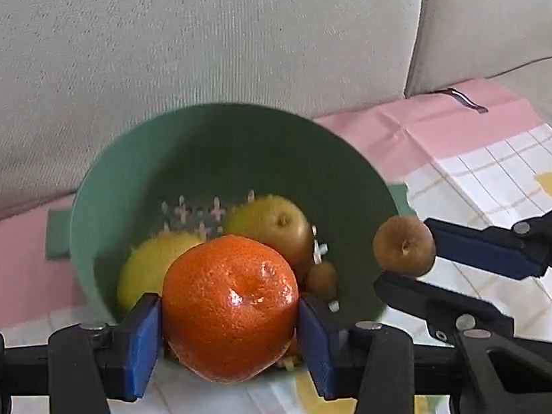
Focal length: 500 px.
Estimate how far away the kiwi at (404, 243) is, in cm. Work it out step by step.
Actual size ≈ 2.4 cm
Endpoints: (404, 216), (404, 276)
Size in the image = 276 − 216 = 60 px
Distance from the camera = focal length × actual size ÷ size in the image = 500 × 2.4 ÷ 60 = 20.0 cm
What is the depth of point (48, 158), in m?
0.370
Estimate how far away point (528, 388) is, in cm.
7.6
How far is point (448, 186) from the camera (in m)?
0.405
